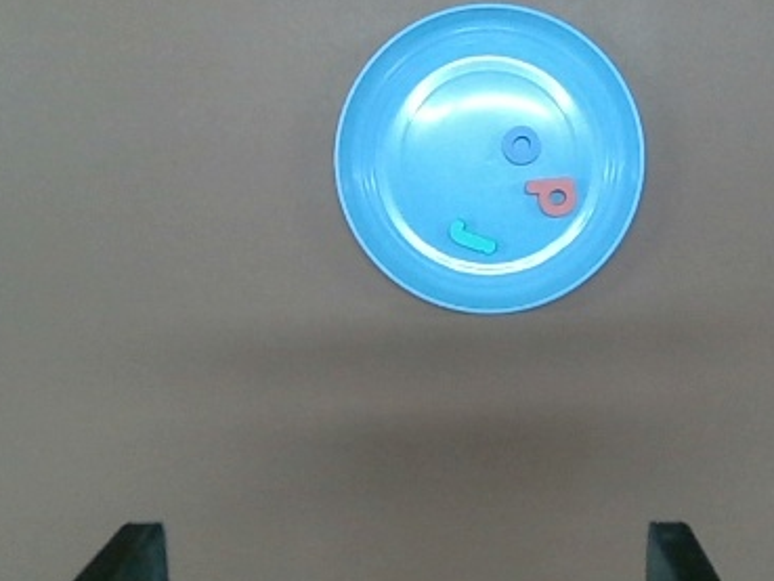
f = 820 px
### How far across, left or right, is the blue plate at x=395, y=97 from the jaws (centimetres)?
left 3.4

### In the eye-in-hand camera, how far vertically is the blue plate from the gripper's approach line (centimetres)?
up 11.7

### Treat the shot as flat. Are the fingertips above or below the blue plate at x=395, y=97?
below

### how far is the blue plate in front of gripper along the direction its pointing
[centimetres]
38.1

